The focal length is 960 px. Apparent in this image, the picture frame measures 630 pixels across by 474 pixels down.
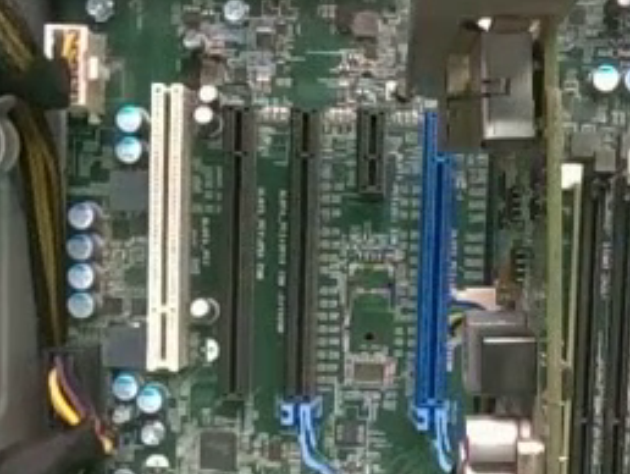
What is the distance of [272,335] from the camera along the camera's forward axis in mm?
305

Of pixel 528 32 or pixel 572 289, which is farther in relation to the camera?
pixel 572 289

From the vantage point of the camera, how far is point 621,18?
295 millimetres

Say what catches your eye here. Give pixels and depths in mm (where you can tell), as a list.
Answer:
- motherboard [355, 296]: 302 mm
- gpu [553, 453]

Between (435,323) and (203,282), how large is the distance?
0.074 m

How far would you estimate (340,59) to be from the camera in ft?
0.997

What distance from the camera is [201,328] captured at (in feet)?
1.005

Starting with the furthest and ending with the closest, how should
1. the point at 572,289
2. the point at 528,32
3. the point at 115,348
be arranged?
the point at 115,348 → the point at 572,289 → the point at 528,32

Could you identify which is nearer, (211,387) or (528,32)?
(528,32)

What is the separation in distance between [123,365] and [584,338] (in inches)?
5.67

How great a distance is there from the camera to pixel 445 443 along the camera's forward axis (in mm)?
293

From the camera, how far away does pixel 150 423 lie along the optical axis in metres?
0.307

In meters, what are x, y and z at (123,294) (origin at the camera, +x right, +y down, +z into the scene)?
(-0.059, 0.018, 0.309)

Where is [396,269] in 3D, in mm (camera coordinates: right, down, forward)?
(26, 11, 301)

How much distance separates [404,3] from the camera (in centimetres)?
30.2

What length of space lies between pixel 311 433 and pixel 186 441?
1.71 inches

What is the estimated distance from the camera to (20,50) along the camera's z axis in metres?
0.243

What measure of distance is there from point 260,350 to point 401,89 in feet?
0.304
